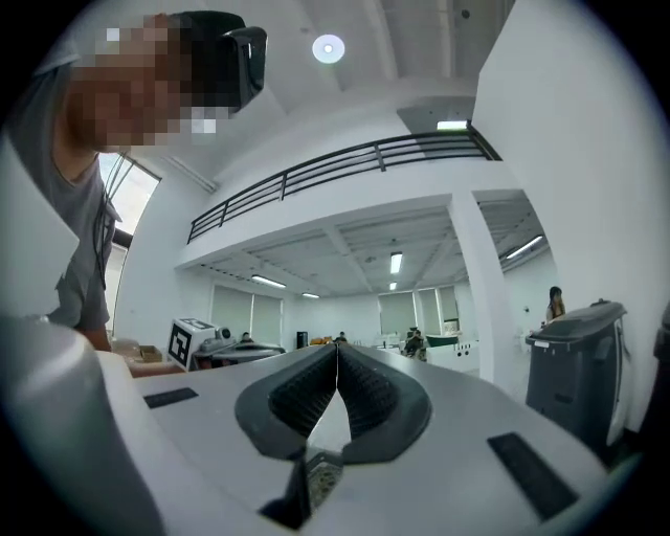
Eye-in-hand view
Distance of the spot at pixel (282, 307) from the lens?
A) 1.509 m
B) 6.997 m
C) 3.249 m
B
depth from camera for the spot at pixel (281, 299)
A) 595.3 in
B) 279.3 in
B
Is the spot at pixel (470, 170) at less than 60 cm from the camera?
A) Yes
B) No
B
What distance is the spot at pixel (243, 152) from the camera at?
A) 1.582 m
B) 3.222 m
B
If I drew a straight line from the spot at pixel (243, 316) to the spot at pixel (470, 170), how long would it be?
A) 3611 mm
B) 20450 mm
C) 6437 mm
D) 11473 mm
C
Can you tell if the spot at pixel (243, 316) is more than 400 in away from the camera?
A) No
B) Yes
A
